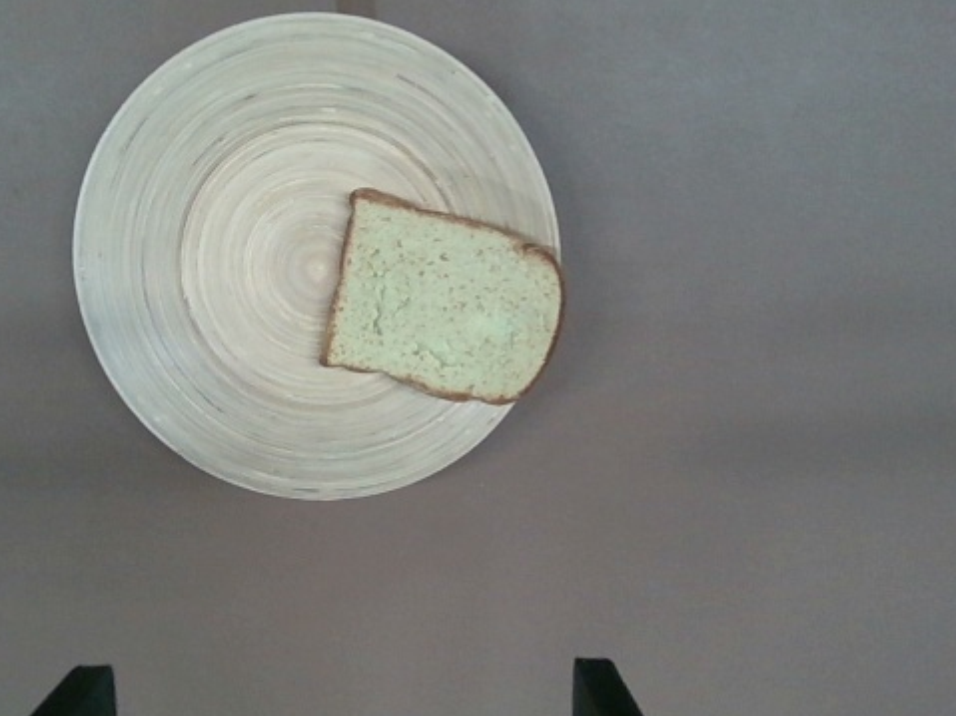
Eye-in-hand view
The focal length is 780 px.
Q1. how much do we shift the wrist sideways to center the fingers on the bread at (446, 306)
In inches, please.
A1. About 1.6 inches to the right.

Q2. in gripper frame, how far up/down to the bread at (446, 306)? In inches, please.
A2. Shift 3.2 inches up.

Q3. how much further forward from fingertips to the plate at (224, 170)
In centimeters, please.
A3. Around 33.9 centimeters forward.

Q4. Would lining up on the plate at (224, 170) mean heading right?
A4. no

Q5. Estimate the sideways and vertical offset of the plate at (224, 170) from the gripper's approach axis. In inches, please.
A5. You'd move 3.9 inches to the left and 6.6 inches up.

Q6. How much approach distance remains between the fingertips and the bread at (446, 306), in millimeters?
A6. The bread at (446, 306): 323 millimeters.

